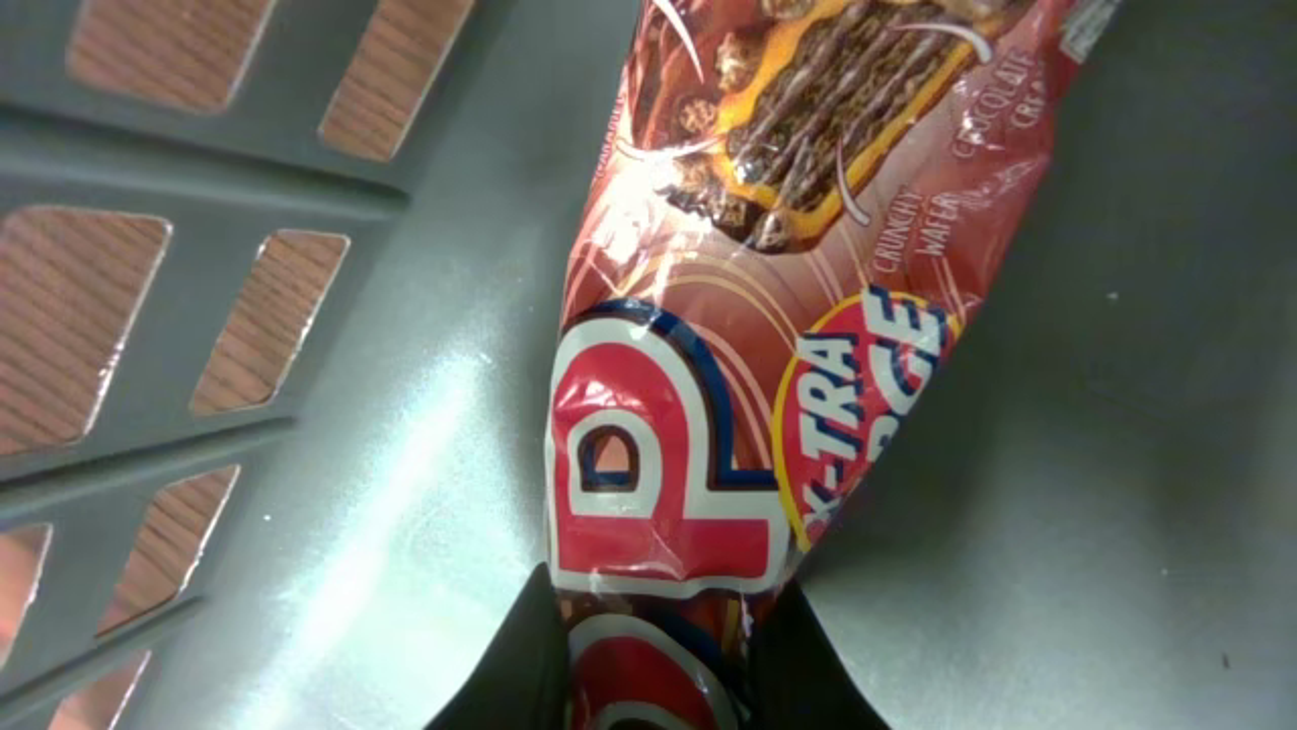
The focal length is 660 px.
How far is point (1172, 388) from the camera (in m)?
0.084
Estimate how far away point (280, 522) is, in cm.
10.8
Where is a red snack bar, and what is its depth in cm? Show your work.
Position in the image: (825, 159)
Opposite edges: (565, 290), (918, 391)
Apparent size = √((918 - 565)² + (391 - 290)²) = 367 px
Real size ≈ 3.7 cm
Distance = focal length × real size / apparent size = 660 × 3.7 / 367 = 6.7 cm
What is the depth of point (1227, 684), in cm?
8.7
